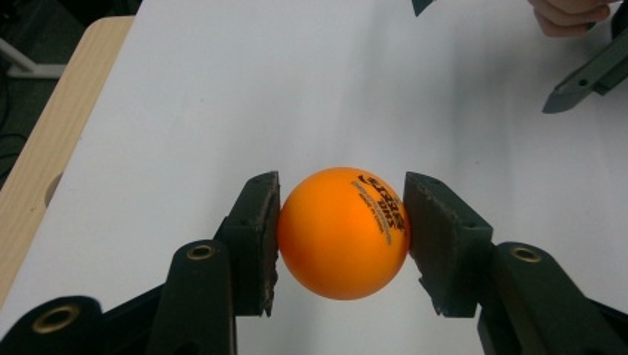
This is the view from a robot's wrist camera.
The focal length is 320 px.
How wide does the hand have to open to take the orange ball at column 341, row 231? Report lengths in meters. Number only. 0.034
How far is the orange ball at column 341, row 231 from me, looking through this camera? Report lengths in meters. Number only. 0.075
